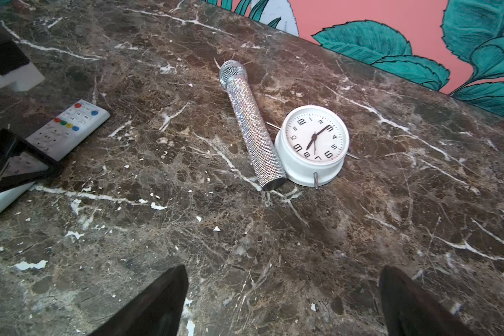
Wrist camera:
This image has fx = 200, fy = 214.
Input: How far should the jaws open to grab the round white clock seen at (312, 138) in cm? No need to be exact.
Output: 10 centimeters.
